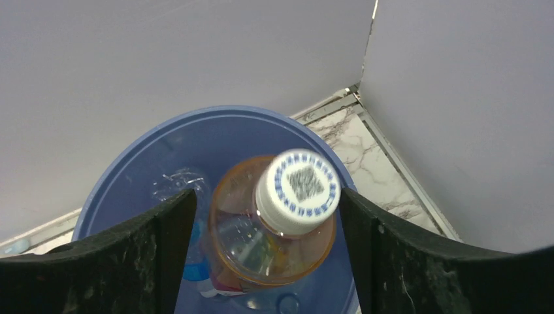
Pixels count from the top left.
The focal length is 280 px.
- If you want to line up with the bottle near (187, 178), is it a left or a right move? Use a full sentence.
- Horizontally, the bottle near (187, 178) is offset from the gripper to the left.
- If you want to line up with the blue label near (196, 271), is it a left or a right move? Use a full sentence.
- Horizontally, the blue label near (196, 271) is offset from the gripper to the left.
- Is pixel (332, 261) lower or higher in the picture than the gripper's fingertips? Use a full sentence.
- In the picture, pixel (332, 261) appears lower than the gripper's fingertips.
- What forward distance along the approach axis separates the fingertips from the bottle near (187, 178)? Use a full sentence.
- The forward distance from the fingertips along the tool axis to the bottle near (187, 178) is 10.5 cm.
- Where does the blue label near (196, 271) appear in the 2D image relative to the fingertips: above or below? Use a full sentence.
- In the 2D image, the blue label near (196, 271) is below the fingertips.
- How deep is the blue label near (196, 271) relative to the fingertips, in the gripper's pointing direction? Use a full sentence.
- Along the tool axis, the blue label near (196, 271) sits beyond the tool tip by 3.4 cm.
